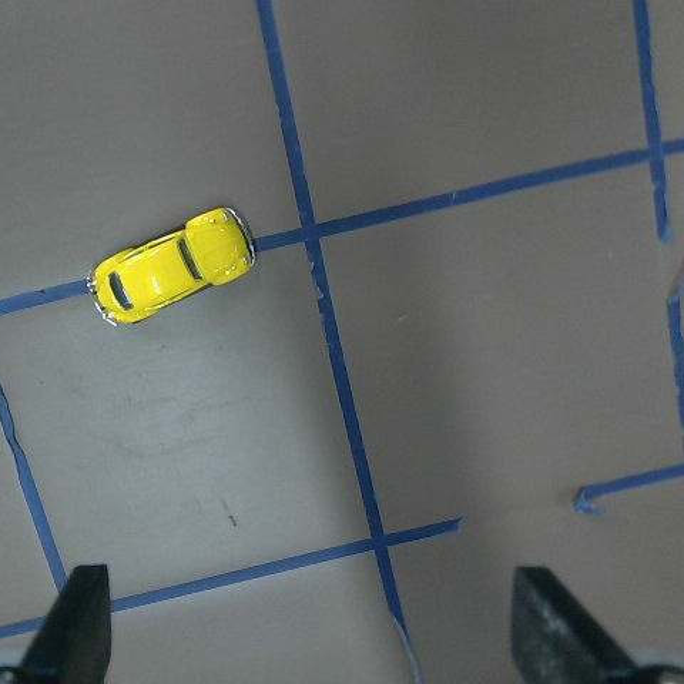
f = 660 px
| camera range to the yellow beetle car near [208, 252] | 40.7 cm |
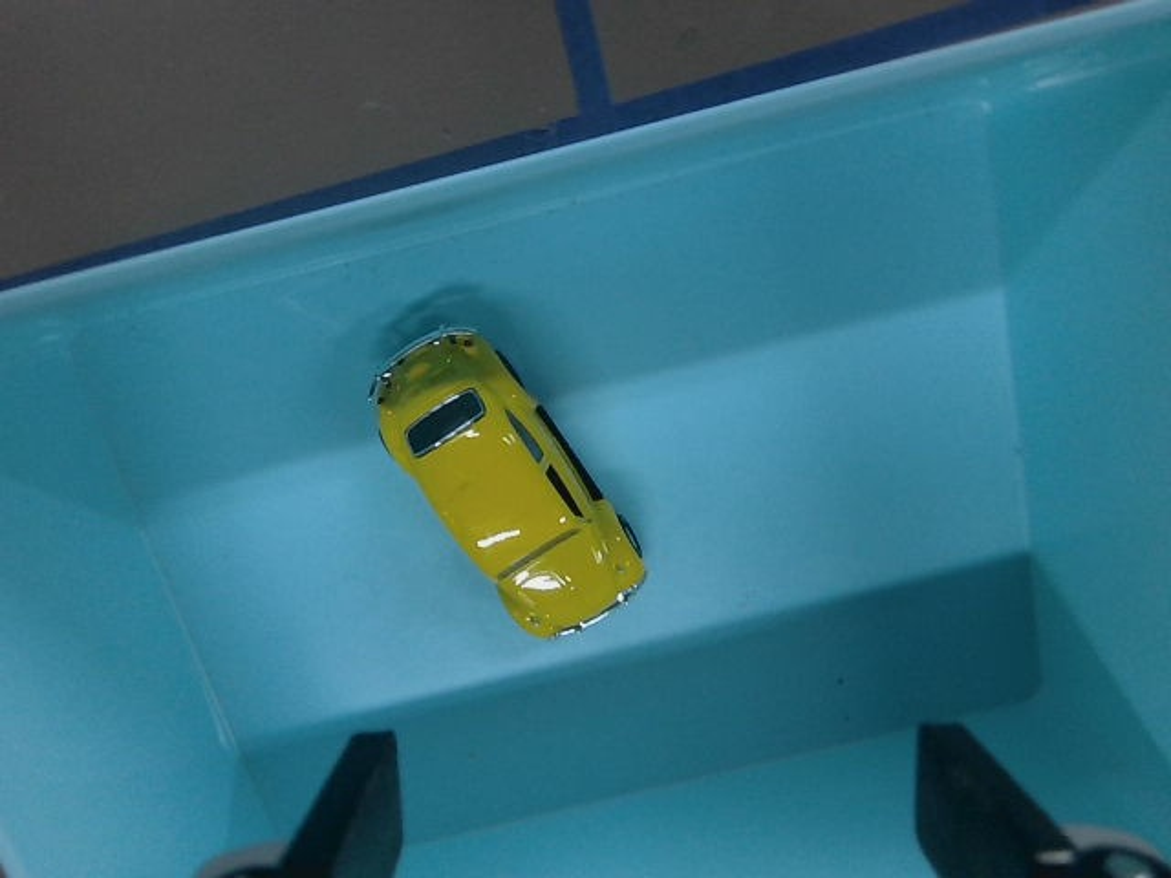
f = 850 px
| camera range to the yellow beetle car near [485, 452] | 23.9 cm |
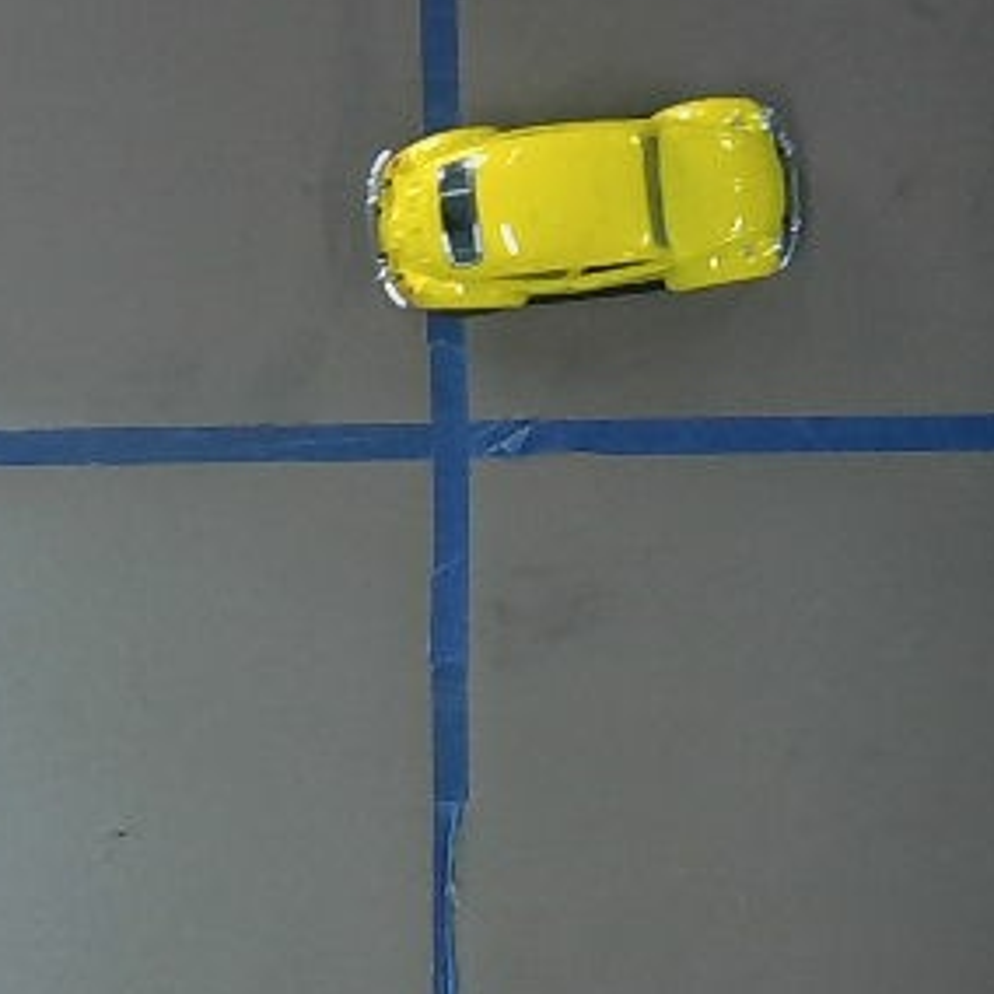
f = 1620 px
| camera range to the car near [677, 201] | 41.0 cm |
